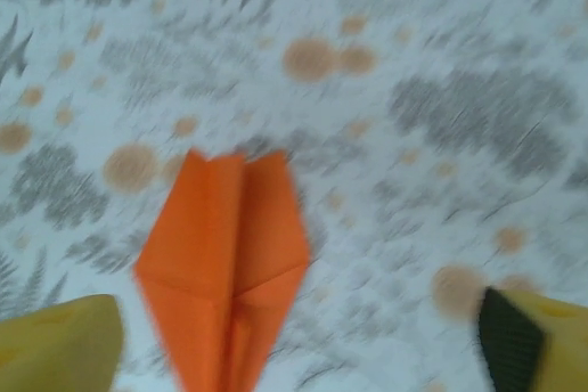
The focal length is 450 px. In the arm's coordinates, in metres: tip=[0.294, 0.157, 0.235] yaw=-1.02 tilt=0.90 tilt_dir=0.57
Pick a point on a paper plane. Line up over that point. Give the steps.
Paper plane: pixel (228, 269)
Where the gripper would land: (308, 346)
Error right in the image ≈ -0.049 m
Error up in the image ≈ 0.044 m
Image right, in the arm's axes = (cos(yaw), sin(yaw)) = (cos(-1.02), sin(-1.02)) = (0.523, -0.852)
Image up, in the arm's axes = (-sin(yaw), cos(yaw)) = (0.852, 0.523)
Move = error right × image right + error up × image up = -0.049 × (0.523, -0.852) + 0.044 × (0.852, 0.523) = (0.012, 0.065) m
Target = tip + move = (0.294, 0.157) + (0.012, 0.065) = (0.306, 0.222) m
Distance to move = √(0.012² + 0.065²) = 0.066 m
Lined up to begin with (within 0.02 m)? 0.066 ≥ 0.02, so no
